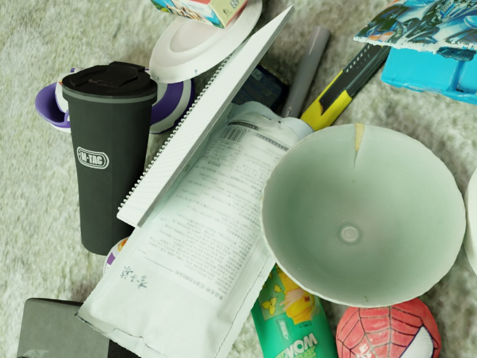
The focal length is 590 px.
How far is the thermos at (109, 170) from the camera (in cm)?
69.8
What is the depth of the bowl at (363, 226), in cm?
52.1
